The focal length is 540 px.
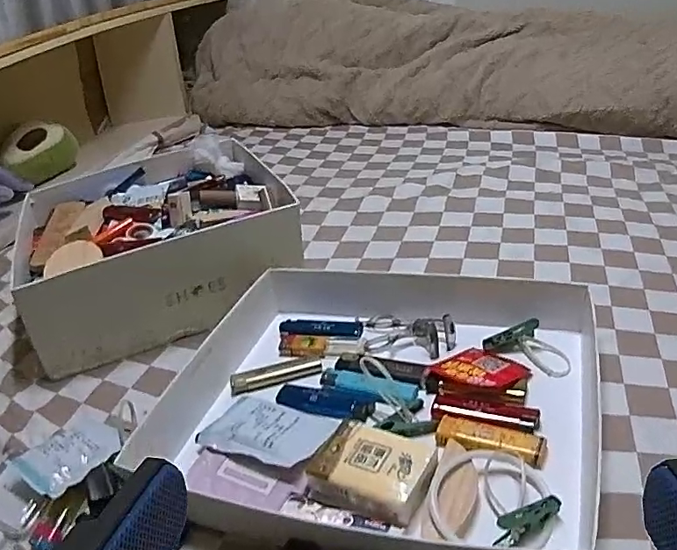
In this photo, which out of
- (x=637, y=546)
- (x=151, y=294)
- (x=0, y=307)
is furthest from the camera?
(x=0, y=307)

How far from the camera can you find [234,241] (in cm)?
53.2

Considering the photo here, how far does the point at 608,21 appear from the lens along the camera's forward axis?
0.941 metres

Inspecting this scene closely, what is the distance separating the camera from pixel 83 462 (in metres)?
0.373

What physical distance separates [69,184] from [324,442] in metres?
0.512

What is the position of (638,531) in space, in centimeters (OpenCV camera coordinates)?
(18.3, 16.0, 27.2)

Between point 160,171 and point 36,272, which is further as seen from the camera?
point 160,171

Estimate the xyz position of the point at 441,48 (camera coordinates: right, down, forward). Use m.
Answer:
(0.195, -0.462, 1.016)

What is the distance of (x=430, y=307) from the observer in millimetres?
499

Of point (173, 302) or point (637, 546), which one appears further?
point (173, 302)

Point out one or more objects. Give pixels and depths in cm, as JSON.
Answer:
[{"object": "rolled beige duvet", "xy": [589, 74], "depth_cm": 89.0}, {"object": "deep white shoe box", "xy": [168, 302], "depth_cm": 52.7}, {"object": "shallow white tray", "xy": [594, 425], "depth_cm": 31.1}]

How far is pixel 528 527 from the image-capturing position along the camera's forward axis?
284 millimetres

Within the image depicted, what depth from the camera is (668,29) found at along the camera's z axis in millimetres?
864

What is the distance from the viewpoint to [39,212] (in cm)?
64.4

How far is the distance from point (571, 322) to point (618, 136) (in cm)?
58.3

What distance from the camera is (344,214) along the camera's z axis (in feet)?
2.413

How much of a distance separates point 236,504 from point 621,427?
0.276 m

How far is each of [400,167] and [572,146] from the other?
11.48 inches
